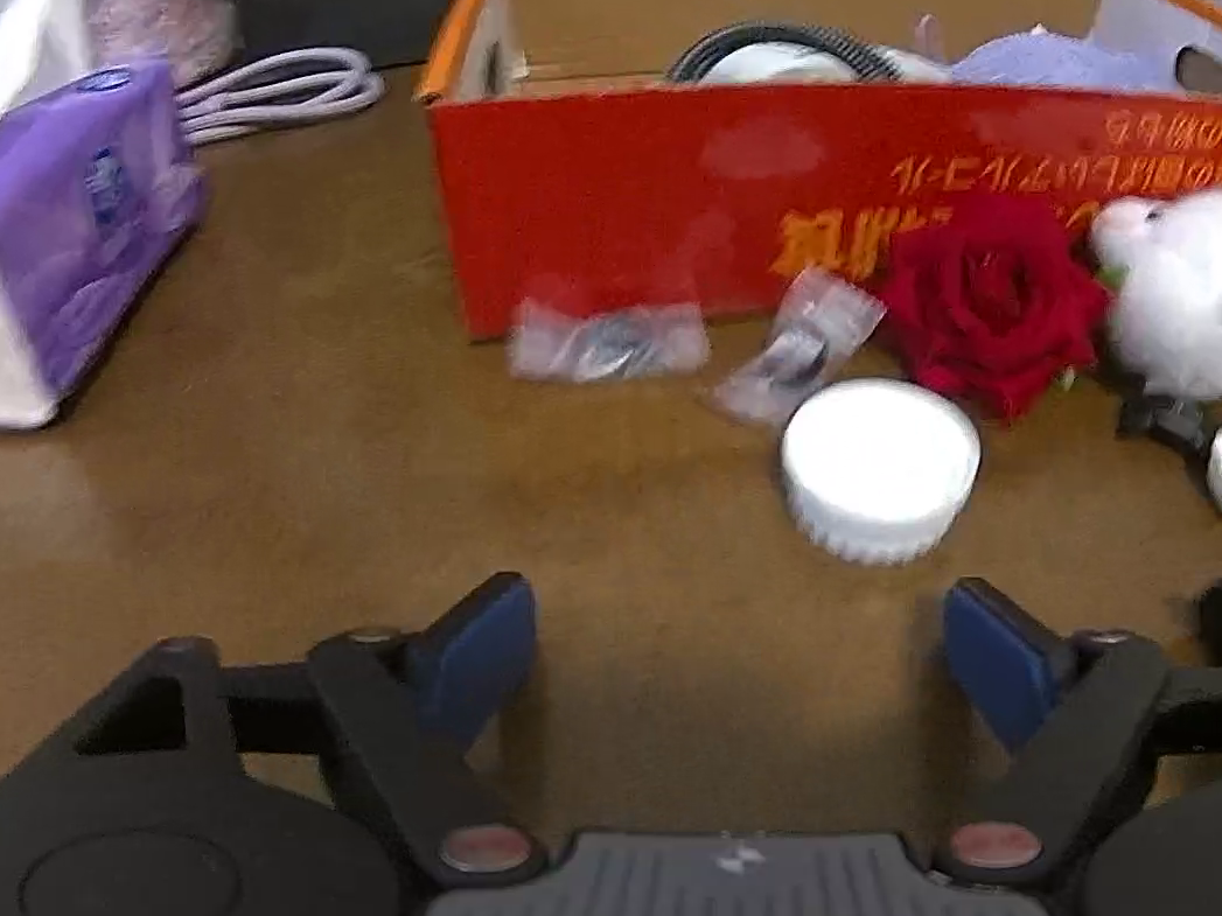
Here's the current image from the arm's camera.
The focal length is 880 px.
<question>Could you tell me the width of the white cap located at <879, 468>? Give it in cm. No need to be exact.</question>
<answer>4cm</answer>
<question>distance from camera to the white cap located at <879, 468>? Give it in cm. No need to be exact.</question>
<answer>18cm</answer>
